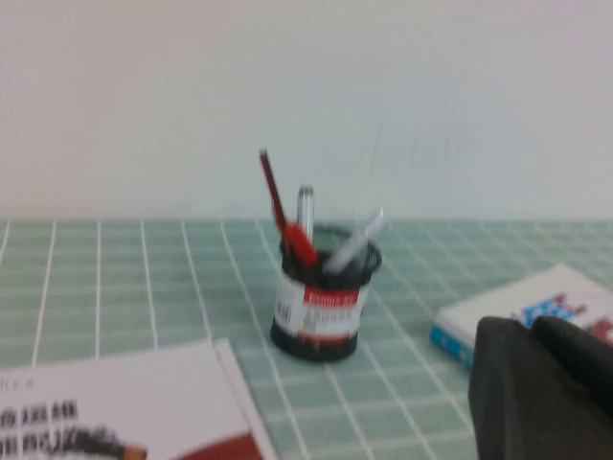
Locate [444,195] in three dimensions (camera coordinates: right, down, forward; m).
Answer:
(0.206, -0.060, 0.835)

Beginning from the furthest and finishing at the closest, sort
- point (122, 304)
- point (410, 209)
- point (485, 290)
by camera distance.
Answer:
point (410, 209), point (485, 290), point (122, 304)

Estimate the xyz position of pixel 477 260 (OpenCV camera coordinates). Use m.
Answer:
(0.228, 0.029, 0.751)

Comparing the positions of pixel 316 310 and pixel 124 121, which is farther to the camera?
pixel 124 121

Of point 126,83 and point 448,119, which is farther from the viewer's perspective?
point 448,119

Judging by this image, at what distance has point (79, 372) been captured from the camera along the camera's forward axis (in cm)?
47.1

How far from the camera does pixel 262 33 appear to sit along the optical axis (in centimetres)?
65.8

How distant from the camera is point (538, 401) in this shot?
0.081 m

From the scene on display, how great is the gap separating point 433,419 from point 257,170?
1.254ft

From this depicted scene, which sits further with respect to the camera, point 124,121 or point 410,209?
point 410,209

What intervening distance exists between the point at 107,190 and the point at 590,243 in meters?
0.670

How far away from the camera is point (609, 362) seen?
0.308 feet

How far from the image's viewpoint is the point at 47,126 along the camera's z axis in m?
0.638

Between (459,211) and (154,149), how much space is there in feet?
1.453

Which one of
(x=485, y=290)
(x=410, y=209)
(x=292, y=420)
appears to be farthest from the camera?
(x=410, y=209)

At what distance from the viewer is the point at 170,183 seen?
2.323 feet

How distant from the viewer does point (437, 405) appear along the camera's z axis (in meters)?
0.494

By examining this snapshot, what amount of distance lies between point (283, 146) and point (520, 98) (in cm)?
33.1

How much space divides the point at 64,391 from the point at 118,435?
66mm

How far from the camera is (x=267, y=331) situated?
552mm

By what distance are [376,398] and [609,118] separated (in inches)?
23.67

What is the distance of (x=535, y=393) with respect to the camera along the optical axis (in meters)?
0.083

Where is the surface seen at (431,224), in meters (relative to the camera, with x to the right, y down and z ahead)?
(0.187, -0.018, 0.833)
